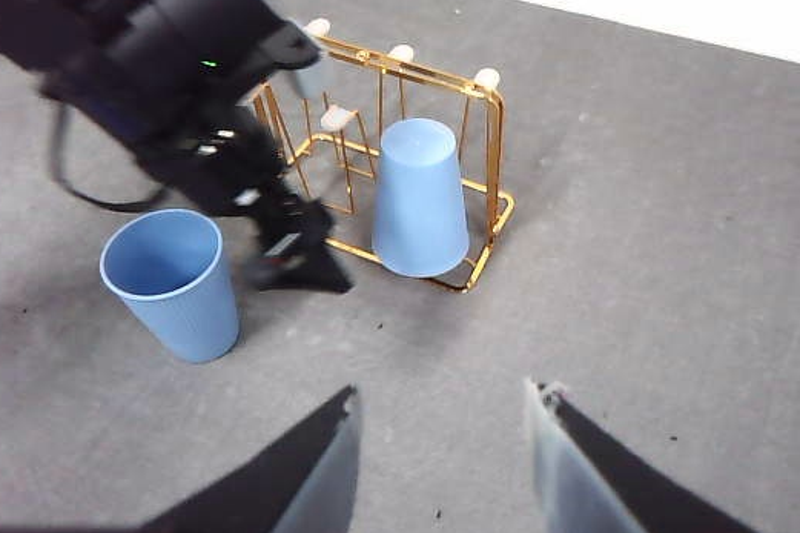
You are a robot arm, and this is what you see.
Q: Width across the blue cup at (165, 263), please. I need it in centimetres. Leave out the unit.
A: 7.8
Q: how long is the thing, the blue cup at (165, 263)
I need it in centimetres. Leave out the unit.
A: 11.5
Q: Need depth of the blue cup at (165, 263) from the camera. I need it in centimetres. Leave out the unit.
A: 54.0
